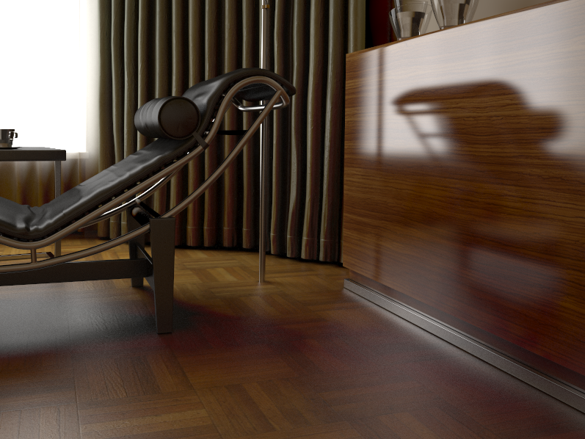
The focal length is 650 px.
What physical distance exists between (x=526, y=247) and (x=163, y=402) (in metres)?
0.91

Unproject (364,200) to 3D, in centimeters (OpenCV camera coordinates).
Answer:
(26, -7, 233)

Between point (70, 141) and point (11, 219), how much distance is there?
1799 millimetres

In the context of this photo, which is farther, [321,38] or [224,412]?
[321,38]

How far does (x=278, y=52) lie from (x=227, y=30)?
1.04 ft

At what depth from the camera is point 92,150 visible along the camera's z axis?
356 centimetres

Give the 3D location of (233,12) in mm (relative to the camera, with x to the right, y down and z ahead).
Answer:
(-289, -1015, 3107)

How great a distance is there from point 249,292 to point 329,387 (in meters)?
0.93

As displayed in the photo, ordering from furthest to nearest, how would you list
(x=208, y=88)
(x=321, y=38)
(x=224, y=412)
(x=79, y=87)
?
(x=79, y=87)
(x=321, y=38)
(x=208, y=88)
(x=224, y=412)

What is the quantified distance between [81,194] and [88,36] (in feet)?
5.83

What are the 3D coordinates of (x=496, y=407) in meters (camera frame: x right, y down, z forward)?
(0.44, 0.41, 1.47)

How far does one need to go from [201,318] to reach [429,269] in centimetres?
73

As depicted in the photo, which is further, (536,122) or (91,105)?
(91,105)

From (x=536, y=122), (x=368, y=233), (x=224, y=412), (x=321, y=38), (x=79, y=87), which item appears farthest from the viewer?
(x=79, y=87)

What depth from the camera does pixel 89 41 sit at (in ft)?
11.4

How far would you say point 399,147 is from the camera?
6.84 feet

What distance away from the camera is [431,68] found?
1893 millimetres

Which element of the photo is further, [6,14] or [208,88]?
[6,14]

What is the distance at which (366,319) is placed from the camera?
6.96 feet

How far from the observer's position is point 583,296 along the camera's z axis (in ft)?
4.63

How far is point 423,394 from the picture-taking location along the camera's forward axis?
1.53 meters

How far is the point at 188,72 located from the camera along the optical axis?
3262mm

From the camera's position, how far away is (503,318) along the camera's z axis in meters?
1.66
